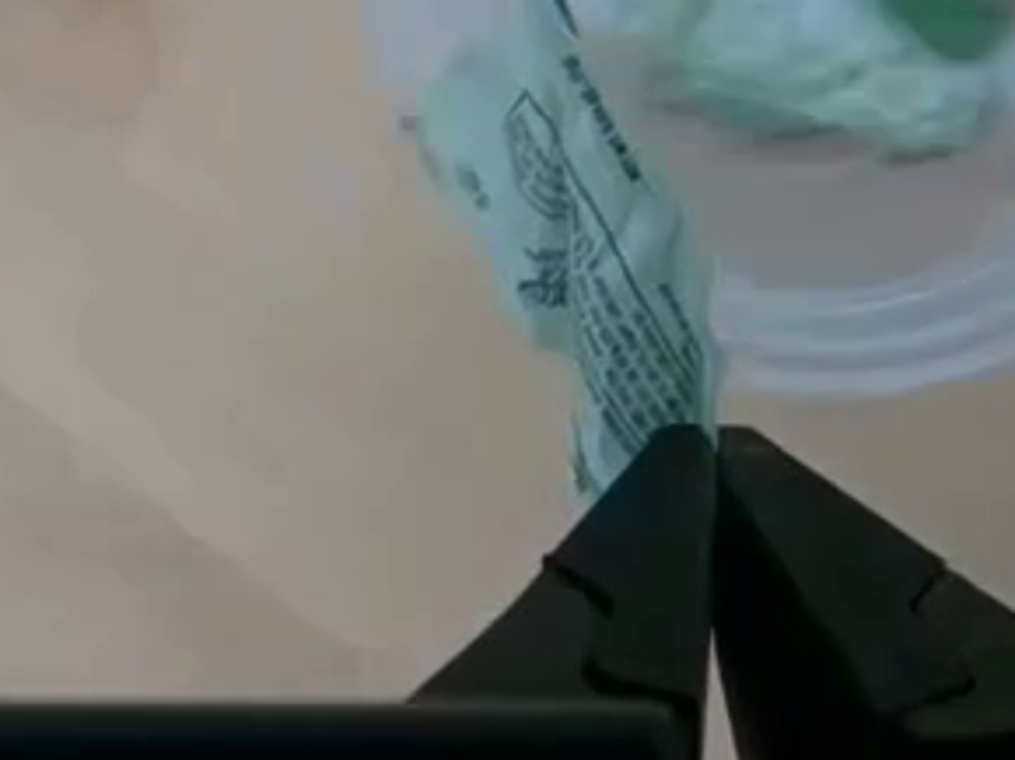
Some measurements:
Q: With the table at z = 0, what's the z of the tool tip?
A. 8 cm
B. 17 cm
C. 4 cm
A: A. 8 cm
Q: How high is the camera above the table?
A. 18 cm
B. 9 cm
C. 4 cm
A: A. 18 cm
